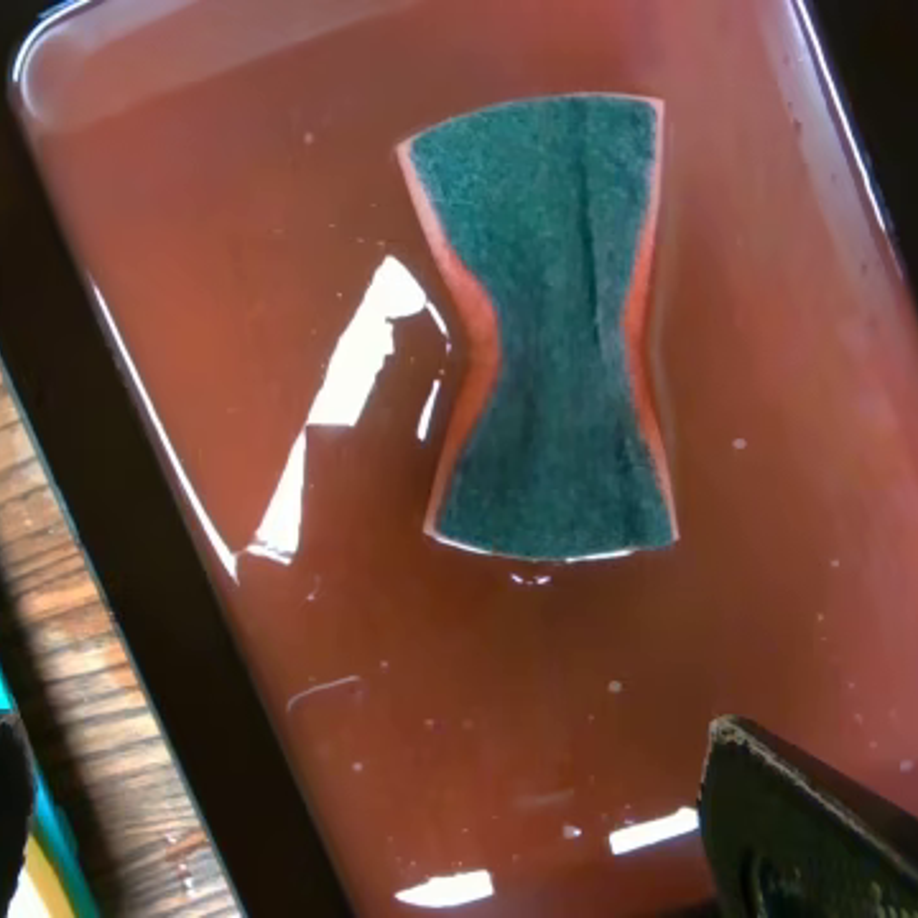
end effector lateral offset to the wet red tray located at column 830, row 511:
0.11 m right.
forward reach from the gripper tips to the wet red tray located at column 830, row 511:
0.09 m.
